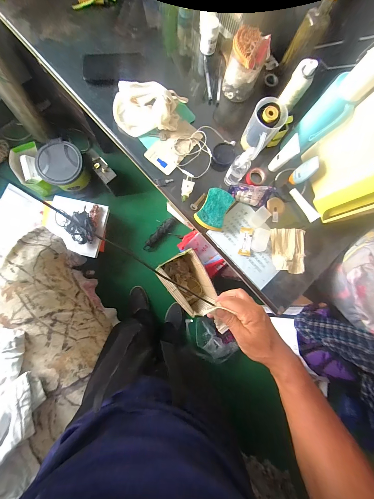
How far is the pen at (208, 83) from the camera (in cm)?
62.7
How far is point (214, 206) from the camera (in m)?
0.56
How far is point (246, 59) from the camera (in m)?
0.52
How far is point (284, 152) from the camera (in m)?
0.55
